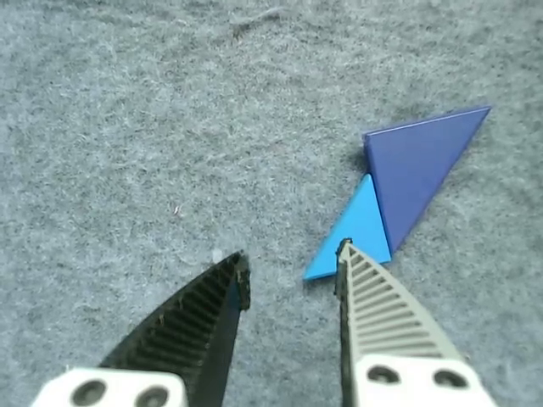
7.2 cm: is the surface at x=37, y=125 farther than that from the camera?
Yes.
What's the straight distance from the surface at x=404, y=238 over to the surface at x=51, y=170? I need it in centimeters.
14.8 cm.
From this vantage point, how far off is the surface at x=404, y=238? I need it in centimeters.
14.4 cm.
Let me know the depth of the surface at x=356, y=83. I need it in centimeters.
15.3 cm.
